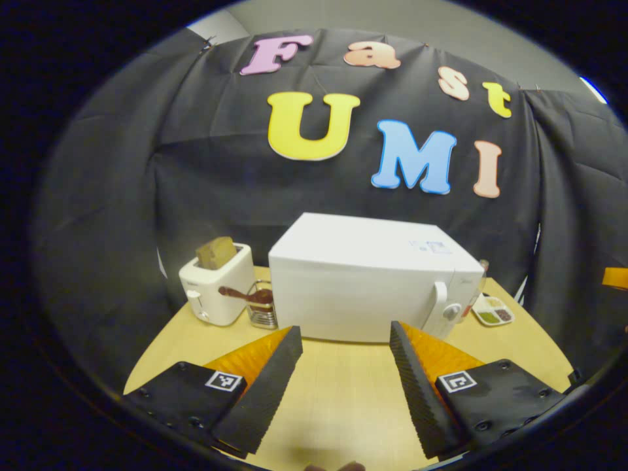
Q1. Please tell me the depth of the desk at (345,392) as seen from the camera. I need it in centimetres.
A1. 31.3 cm

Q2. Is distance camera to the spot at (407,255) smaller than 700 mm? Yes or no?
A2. yes

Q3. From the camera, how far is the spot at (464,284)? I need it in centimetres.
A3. 33.3 cm

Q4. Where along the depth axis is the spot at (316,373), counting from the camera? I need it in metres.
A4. 0.368 m

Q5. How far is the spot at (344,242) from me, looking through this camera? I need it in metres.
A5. 0.440 m

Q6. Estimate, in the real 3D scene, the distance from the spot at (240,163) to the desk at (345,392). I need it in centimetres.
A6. 86.0 cm

